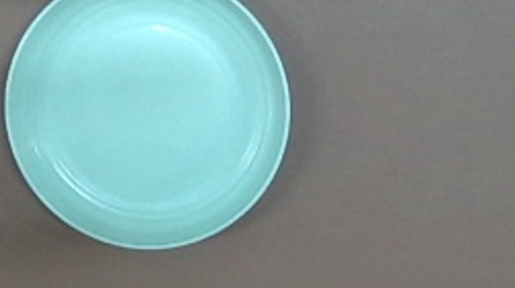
Determine whether the pale-green plate located at (148,107) is narrower than 30 cm.
(A) No
(B) Yes
B
Compute the depth of the pale-green plate located at (148,107) in camera coordinates.
(A) 29.6 cm
(B) 205.5 cm
(C) 107.8 cm
(D) 56.5 cm
D
